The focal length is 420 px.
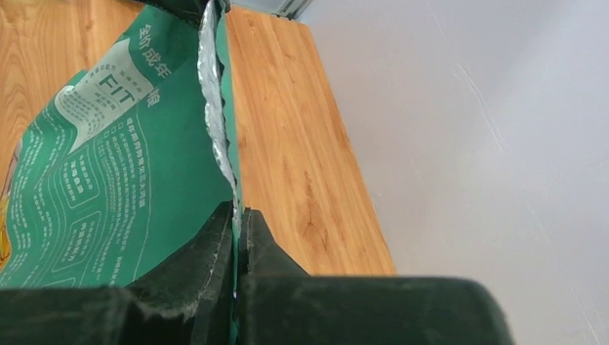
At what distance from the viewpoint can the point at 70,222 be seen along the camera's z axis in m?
0.213

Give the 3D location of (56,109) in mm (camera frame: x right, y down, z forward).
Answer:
(-159, -40, 251)

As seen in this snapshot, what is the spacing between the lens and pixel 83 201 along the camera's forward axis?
21.4 cm

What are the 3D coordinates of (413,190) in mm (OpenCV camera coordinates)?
(171, 28, 692)

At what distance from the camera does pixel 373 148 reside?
0.748 meters

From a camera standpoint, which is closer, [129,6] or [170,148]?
[170,148]

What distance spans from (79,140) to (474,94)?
21.36 inches

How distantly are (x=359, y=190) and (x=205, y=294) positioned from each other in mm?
681

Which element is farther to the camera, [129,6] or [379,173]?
[379,173]

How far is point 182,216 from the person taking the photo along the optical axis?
0.572 feet

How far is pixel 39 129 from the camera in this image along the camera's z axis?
0.257m

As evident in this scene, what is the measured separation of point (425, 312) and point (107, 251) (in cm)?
18.9

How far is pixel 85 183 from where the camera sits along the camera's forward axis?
218 millimetres

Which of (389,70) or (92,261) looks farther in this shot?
(389,70)

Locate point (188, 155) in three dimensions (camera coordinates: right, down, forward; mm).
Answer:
(-51, -7, 180)

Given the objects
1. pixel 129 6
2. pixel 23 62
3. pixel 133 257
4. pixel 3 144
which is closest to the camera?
pixel 133 257

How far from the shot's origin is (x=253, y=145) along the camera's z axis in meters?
0.638

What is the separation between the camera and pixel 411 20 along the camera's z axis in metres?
0.693

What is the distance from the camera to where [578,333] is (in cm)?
52.8

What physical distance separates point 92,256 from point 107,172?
0.145 ft

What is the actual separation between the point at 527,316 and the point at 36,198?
579mm

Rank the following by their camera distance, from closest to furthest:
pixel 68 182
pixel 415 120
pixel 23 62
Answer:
pixel 68 182, pixel 23 62, pixel 415 120

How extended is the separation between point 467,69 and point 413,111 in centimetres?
10.3
